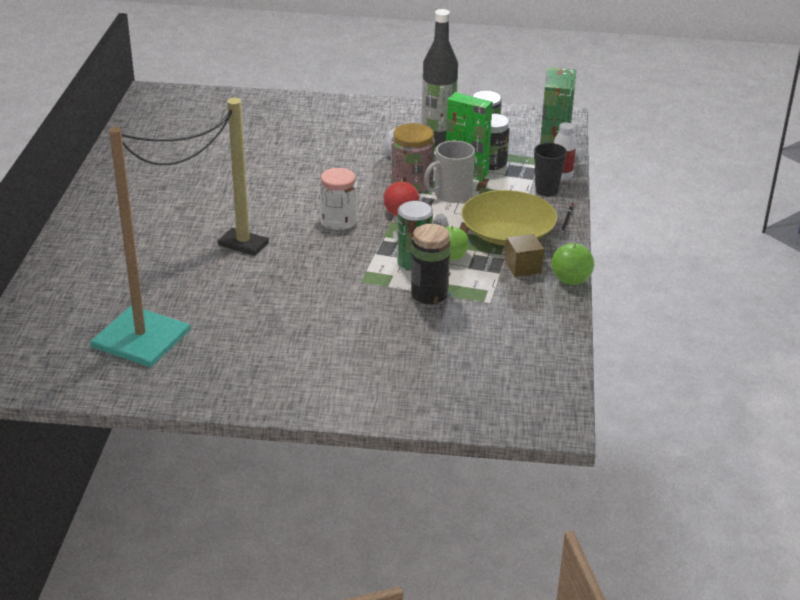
> How far is the bowl at (508,215) from me, looking through this camera?
About 2.66 m
> How far are the bowl at (508,215) and the box at (557,102) from each other?
About 0.29 m
> Give the depth of the box at (557,102) relative to the camera.
About 2.77 m
> Estimate the camera's range to the jar at (338,199).
About 2.57 m
> Depth reading at pixel (311,1)?
About 5.20 m
> What's the depth to pixel (124,175)?
About 2.12 m
